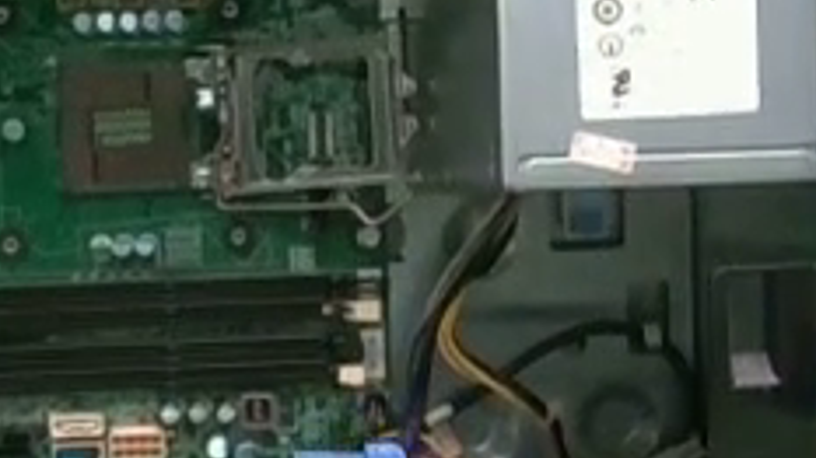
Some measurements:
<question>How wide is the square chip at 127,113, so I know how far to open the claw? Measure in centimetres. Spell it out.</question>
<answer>four centimetres</answer>
